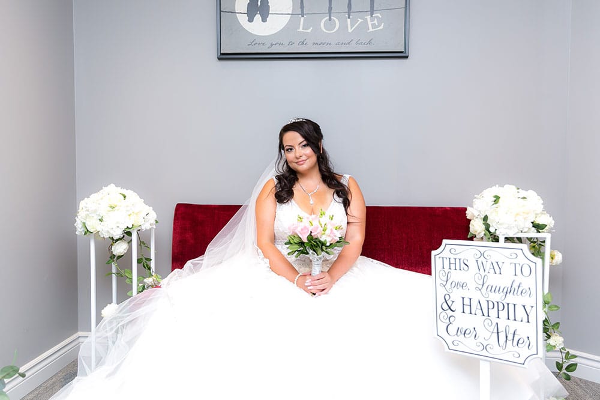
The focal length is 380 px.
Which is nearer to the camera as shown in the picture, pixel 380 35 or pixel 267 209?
pixel 267 209

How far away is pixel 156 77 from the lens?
8.70 feet

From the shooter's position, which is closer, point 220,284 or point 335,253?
point 220,284

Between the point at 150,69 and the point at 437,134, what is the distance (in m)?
2.03

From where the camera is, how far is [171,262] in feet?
8.73

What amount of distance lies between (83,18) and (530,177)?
325cm

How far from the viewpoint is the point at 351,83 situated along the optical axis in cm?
259

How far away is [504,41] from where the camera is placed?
2521 millimetres

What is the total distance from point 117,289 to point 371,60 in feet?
7.84

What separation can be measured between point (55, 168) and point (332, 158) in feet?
5.99

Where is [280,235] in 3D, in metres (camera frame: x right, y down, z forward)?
(-0.11, 0.20, 2.18)

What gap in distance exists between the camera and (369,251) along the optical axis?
2457 mm

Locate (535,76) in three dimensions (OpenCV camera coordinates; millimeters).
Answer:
(1554, -814, 2510)

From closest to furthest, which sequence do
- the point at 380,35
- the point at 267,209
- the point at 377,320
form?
the point at 377,320 < the point at 267,209 < the point at 380,35

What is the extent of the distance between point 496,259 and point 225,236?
145cm

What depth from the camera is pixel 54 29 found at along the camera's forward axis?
2.47 metres

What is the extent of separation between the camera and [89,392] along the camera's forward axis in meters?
1.47

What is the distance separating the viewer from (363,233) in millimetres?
2201

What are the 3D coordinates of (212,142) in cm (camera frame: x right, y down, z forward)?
(-61, -40, 266)

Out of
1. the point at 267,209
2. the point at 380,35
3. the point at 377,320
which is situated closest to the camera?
the point at 377,320

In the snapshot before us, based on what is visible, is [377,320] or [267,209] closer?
[377,320]

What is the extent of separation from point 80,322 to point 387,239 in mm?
2242

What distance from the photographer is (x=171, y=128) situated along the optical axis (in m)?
2.67
